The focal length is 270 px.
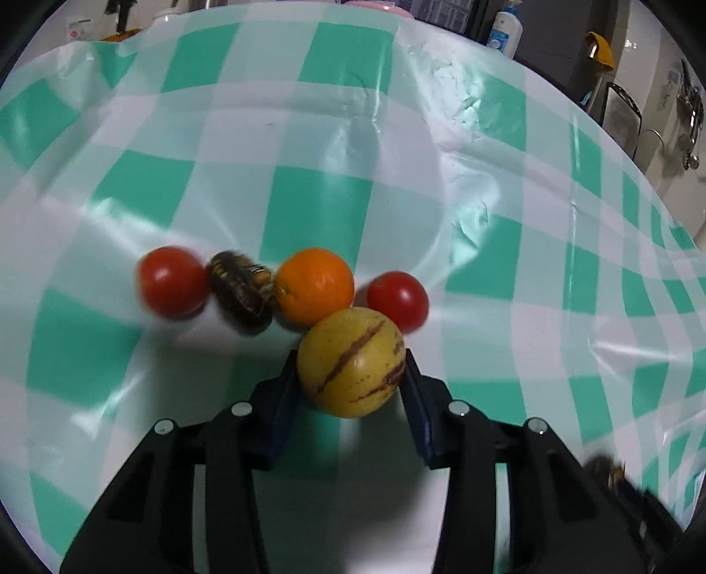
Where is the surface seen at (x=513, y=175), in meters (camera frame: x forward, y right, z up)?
(0.155, 0.113, 0.080)

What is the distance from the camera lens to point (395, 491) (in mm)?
96

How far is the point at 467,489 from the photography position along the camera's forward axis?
0.043m

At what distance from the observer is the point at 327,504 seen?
8.9 cm

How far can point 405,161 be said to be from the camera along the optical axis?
0.146 meters

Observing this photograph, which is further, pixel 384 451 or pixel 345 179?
pixel 345 179

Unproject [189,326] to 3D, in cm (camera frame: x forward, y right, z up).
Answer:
(12.7, -8.8, -2.0)

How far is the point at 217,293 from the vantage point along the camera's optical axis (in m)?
0.117

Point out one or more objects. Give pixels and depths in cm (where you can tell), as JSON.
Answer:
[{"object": "dark brown fruit", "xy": [238, 287], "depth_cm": 11.4}, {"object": "lotion bottle", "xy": [507, 28]}, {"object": "green-and-white checked tablecloth", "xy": [318, 176], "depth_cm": 14.5}]

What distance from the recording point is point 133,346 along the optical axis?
0.333ft

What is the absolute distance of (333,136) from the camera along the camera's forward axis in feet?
0.457

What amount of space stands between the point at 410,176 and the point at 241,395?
15.0 cm

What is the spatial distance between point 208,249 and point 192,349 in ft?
0.188

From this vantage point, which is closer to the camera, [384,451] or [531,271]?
[384,451]

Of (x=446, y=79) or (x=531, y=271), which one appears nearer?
(x=446, y=79)

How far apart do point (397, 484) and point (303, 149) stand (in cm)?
18.0

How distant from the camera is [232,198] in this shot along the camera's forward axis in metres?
0.143

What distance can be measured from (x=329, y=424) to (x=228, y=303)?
72mm
